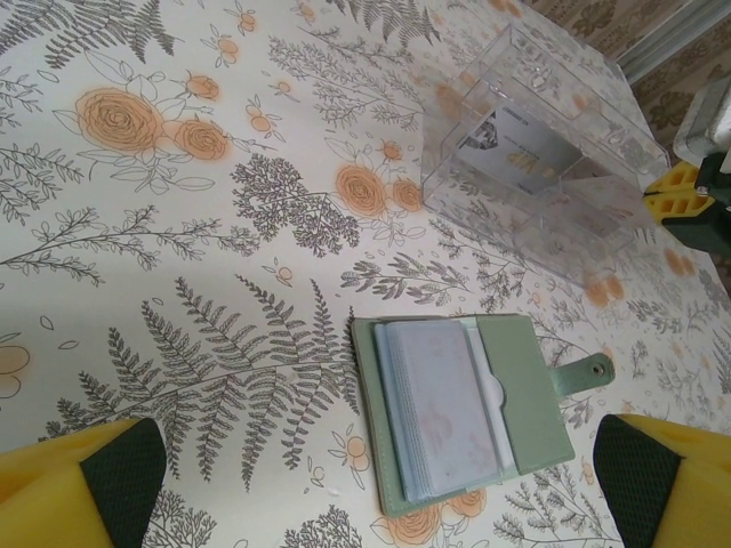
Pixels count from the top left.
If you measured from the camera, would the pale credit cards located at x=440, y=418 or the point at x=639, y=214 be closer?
The pale credit cards located at x=440, y=418.
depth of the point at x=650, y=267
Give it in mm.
~513mm.
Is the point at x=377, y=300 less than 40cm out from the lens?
Yep.
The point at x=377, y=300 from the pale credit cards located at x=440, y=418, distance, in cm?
~7.8cm.
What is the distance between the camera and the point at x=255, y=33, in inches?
~12.2in.
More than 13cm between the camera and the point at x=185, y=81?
Yep.
